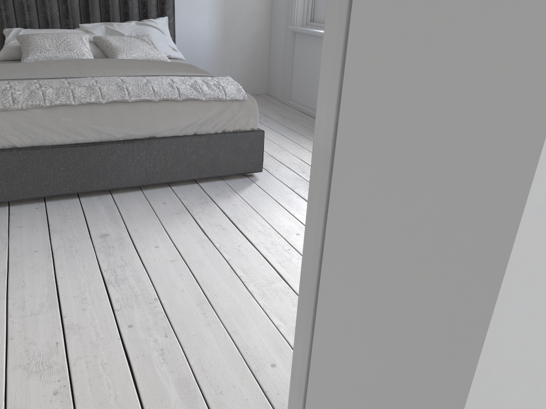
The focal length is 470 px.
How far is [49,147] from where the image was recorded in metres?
2.47

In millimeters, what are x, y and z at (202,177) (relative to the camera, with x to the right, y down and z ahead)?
(-436, -157, 2943)

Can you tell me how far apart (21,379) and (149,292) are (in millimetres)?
553

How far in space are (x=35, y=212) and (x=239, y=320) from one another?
138cm

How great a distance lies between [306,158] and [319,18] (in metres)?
2.00

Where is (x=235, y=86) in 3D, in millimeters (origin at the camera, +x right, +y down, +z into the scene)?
(-232, -723, 2921)

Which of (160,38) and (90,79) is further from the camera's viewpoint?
(160,38)

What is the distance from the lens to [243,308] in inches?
71.7

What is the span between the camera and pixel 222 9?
5100mm

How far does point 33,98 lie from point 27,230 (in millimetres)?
673

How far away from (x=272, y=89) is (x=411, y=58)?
5339 millimetres

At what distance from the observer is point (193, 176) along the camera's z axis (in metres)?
2.91

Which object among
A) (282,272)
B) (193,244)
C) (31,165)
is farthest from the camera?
(31,165)

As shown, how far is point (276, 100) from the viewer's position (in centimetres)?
541

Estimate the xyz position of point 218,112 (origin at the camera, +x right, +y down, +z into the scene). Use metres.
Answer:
(-0.33, -0.54, 2.83)

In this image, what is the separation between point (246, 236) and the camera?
2.36m

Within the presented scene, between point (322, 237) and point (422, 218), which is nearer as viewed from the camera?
point (422, 218)

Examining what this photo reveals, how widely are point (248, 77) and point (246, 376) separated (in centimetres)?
453

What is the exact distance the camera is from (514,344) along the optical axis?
39cm

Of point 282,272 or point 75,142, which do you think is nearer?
point 282,272

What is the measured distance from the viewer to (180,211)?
102 inches

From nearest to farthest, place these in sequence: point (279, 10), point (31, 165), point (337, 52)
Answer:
point (337, 52) < point (31, 165) < point (279, 10)

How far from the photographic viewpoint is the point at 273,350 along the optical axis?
162 cm
